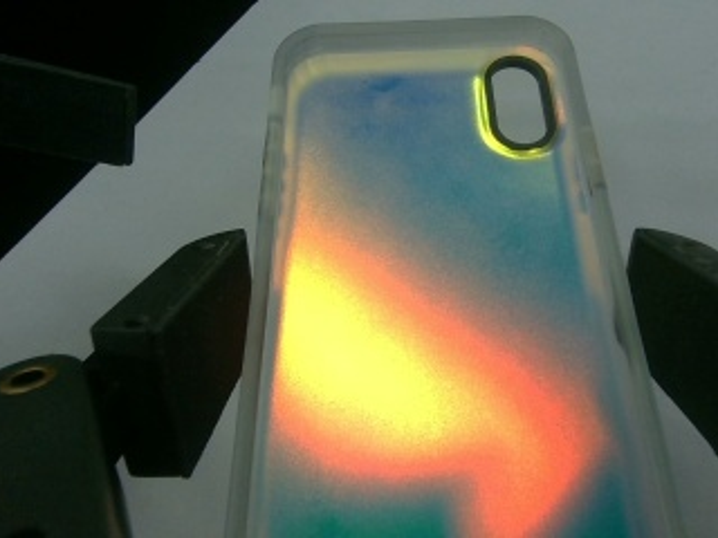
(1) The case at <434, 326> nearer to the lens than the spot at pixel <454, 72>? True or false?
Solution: true
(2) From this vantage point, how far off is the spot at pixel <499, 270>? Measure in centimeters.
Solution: 8.6 centimeters
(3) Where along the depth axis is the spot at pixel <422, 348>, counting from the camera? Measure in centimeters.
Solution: 8.2 centimeters
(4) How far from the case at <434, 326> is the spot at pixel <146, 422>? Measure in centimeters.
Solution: 4.6 centimeters
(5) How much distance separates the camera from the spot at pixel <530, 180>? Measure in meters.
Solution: 0.093 meters
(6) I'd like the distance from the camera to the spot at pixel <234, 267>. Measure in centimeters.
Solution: 8.7 centimeters
